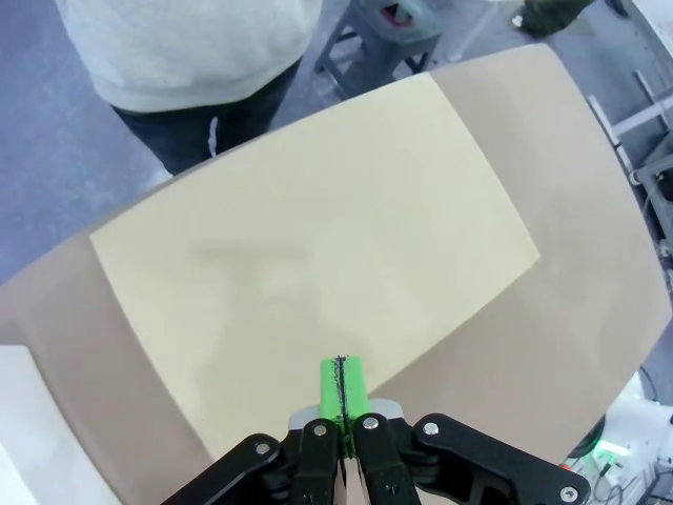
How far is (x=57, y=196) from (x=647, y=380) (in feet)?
10.219

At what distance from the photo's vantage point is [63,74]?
1253 millimetres

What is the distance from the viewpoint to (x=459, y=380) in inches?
16.77

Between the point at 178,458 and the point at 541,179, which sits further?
the point at 541,179

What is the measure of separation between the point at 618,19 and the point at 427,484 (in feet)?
12.519

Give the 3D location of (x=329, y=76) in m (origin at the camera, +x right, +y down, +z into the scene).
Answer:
(-0.029, -0.753, 1.458)

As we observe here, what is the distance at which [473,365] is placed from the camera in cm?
43.3

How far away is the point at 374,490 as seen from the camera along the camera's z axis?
75 millimetres

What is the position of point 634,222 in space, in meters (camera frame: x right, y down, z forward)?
(0.543, -0.066, 0.545)

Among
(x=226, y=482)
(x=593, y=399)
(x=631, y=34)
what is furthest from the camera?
(x=631, y=34)

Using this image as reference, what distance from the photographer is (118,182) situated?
1.261 metres

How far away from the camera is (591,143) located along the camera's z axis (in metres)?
0.540

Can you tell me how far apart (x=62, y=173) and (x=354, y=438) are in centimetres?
160.9

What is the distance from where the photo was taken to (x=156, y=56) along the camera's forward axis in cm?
34.6

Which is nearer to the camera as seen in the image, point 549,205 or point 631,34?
point 549,205

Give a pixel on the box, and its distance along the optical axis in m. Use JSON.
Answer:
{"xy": [317, 264], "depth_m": 0.284}

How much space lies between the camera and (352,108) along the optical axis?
0.309m

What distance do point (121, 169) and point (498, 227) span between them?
1386mm
